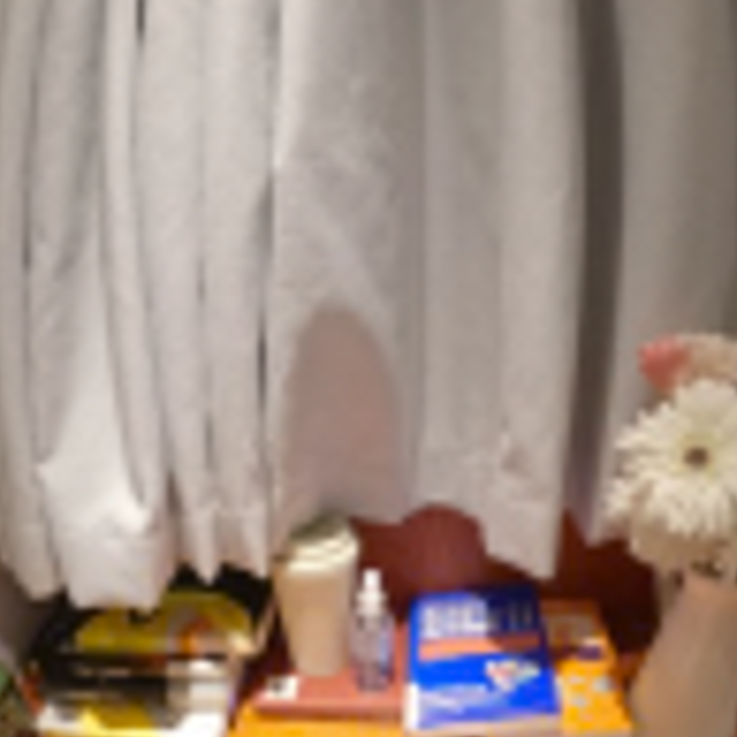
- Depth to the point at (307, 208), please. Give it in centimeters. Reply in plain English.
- The distance from the camera to the point at (307, 208) is 48.5 cm.
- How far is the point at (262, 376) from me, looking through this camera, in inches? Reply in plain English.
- The point at (262, 376) has a depth from the camera of 20.7 in.
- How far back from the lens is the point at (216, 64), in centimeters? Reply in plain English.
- From the viewpoint of this photo, the point at (216, 64) is 44.3 cm away.
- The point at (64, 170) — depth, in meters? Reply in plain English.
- The distance between the lens and the point at (64, 170) is 0.465 m.
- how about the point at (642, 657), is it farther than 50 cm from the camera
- yes
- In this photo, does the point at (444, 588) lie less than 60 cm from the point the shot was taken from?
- no
